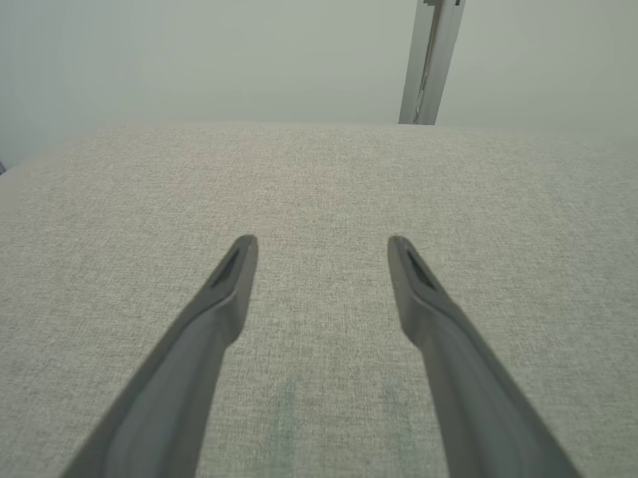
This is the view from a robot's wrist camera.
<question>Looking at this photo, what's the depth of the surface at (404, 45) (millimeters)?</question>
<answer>583 millimeters</answer>
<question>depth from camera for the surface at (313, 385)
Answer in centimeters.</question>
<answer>15.7 centimeters</answer>
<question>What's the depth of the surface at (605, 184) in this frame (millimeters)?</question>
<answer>274 millimeters</answer>
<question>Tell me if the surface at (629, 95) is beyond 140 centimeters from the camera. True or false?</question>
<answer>false</answer>
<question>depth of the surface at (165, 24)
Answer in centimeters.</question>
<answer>56.3 centimeters</answer>
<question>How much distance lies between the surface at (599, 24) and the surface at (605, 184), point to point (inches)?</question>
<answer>19.8 inches</answer>
